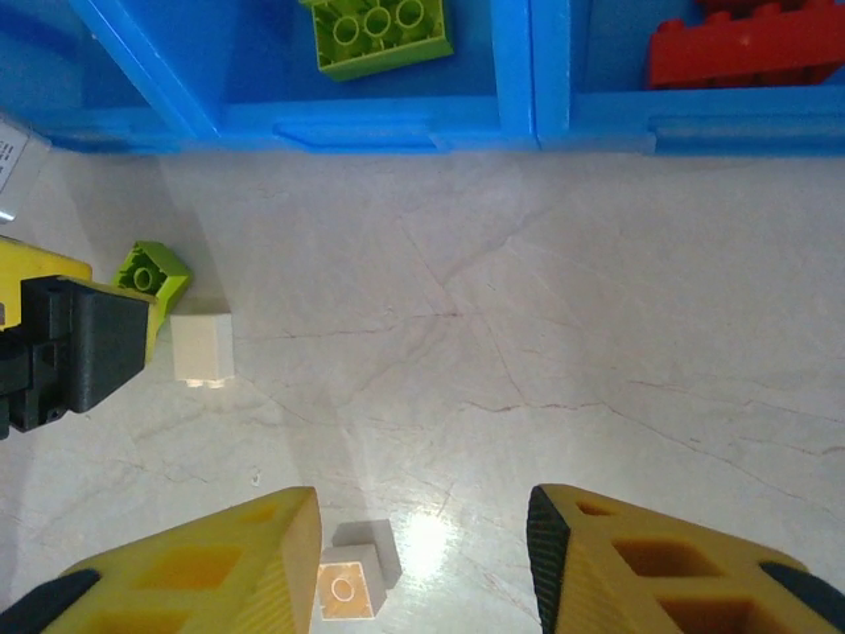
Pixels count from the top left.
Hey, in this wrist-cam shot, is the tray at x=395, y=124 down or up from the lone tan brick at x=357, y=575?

up

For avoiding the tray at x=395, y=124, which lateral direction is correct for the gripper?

right

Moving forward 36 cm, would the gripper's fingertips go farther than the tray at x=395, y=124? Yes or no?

Yes

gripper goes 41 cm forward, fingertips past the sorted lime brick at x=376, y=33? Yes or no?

Yes

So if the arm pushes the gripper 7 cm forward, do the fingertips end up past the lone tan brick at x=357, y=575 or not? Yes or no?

No

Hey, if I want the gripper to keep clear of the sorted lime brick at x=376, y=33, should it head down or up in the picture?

down

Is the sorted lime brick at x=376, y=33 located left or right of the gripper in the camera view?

left

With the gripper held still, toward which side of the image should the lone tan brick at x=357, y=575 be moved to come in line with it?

right

